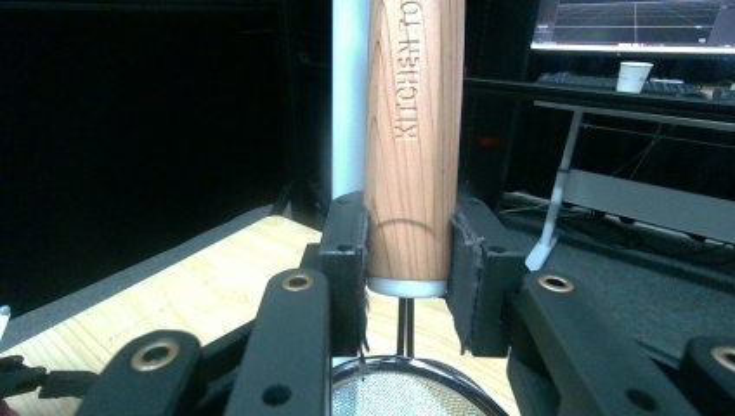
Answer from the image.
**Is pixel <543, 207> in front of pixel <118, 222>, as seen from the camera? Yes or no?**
no

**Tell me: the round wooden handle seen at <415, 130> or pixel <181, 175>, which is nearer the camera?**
It's the round wooden handle seen at <415, 130>.

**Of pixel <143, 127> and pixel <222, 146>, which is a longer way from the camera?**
I'd go with pixel <222, 146>.

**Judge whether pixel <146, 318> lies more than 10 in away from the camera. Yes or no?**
yes

